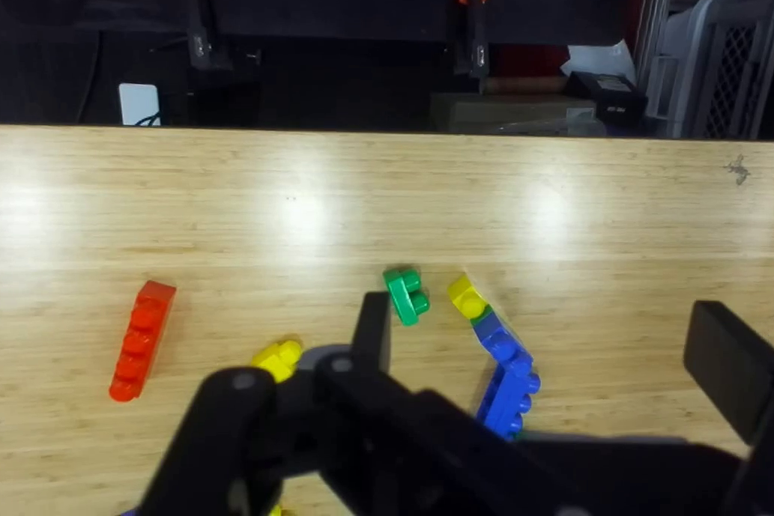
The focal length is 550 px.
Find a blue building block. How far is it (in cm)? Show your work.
Location: (495, 337)
Endpoints: (481, 318), (526, 374)
Size in pixels = sqrt((526 - 481)**2 + (374 - 318)**2) = 72 px
Actual size ~ 8.2 cm
Depth = focal length * actual size / size in pixels = 550 * 8.2 / 72 = 62.6 cm
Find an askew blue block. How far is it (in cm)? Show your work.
Location: (506, 404)
Endpoints: (486, 391), (529, 410)
Size in pixels = sqrt((529 - 486)**2 + (410 - 391)**2) = 47 px
Actual size ~ 6.1 cm
Depth = focal length * actual size / size in pixels = 550 * 6.1 / 47 = 71.4 cm
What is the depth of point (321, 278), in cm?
64.8
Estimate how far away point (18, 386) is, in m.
0.63
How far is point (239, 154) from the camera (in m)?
0.58
